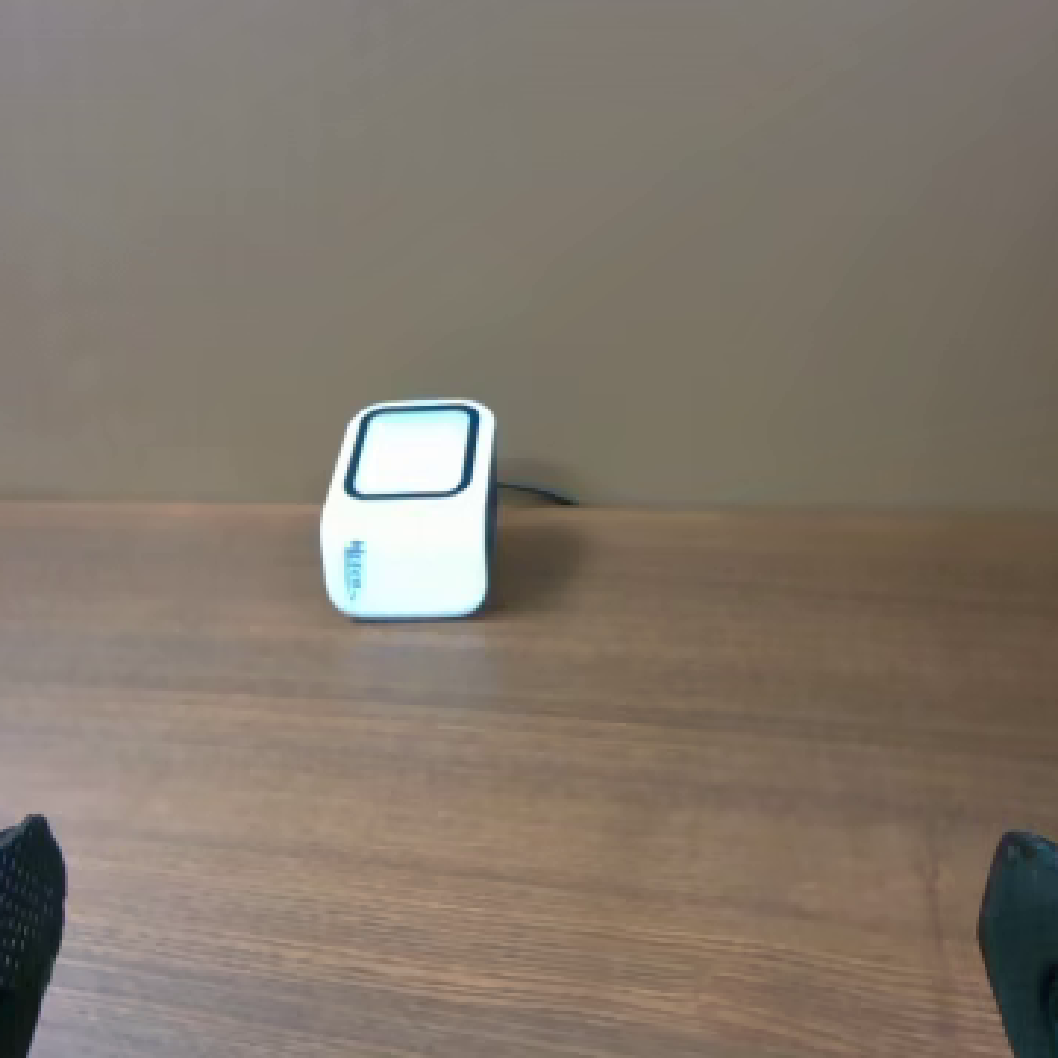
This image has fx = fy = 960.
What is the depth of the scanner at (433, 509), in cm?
52.2
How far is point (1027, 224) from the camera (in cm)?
52.2
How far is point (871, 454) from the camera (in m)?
0.596
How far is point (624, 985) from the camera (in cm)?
30.1
